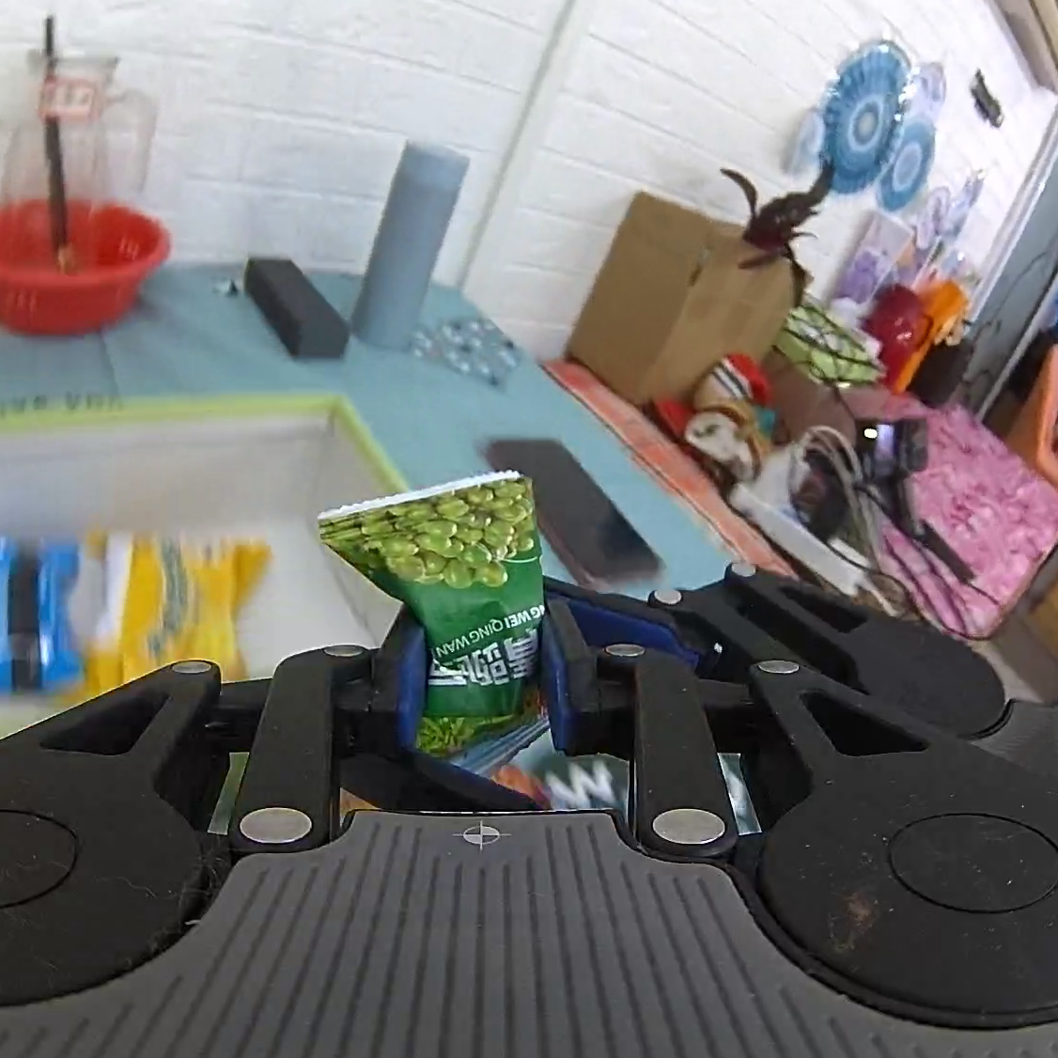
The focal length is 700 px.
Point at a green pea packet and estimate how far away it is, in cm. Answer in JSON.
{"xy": [488, 599], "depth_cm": 13.4}
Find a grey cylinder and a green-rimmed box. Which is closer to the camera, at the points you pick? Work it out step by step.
Grey cylinder: pixel (426, 184), depth ≈ 55.3 cm
Green-rimmed box: pixel (101, 473), depth ≈ 30.4 cm
Depths: 30.4 < 55.3
Answer: green-rimmed box
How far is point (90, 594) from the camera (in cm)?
28.5
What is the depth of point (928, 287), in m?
1.521
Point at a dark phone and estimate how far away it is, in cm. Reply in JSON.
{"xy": [598, 544], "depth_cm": 48.3}
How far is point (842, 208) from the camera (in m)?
1.142
